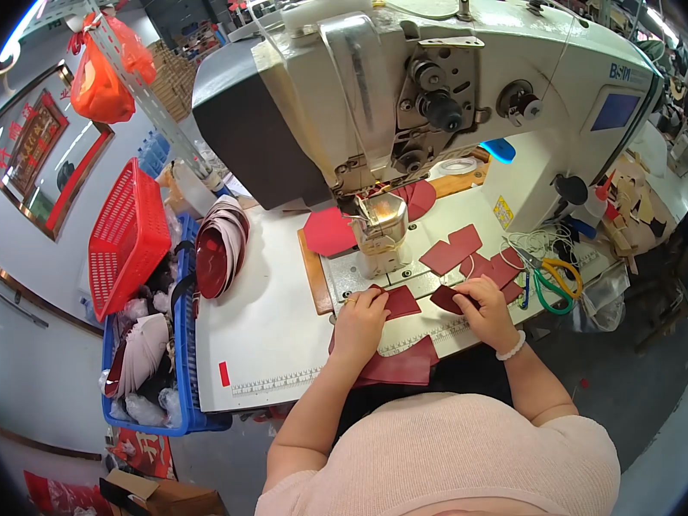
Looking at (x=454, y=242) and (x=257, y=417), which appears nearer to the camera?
(x=454, y=242)

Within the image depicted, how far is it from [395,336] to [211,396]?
0.394 metres

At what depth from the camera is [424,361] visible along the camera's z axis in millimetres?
387

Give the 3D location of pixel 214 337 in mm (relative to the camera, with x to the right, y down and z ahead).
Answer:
(-285, 173, 513)

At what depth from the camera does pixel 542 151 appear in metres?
0.253

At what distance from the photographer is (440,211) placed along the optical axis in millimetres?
494

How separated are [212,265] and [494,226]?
64.6 cm

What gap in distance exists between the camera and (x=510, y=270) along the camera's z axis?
41.3 cm

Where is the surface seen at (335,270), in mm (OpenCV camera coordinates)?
(-15, 24, 498)

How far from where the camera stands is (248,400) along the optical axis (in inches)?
16.77

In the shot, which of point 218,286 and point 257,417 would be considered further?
point 257,417

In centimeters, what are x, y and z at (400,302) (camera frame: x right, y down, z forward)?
(9.8, 7.8, 45.0)

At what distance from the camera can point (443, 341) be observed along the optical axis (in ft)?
1.313

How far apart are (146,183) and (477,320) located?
2.625ft

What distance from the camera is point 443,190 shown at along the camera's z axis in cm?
51.3

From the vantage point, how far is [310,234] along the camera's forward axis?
522 mm

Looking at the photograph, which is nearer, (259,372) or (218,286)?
(259,372)

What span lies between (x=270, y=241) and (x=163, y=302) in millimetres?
323

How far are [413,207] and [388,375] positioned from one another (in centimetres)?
29.6

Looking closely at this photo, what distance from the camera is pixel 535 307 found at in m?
0.379

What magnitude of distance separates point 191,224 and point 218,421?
0.518 metres
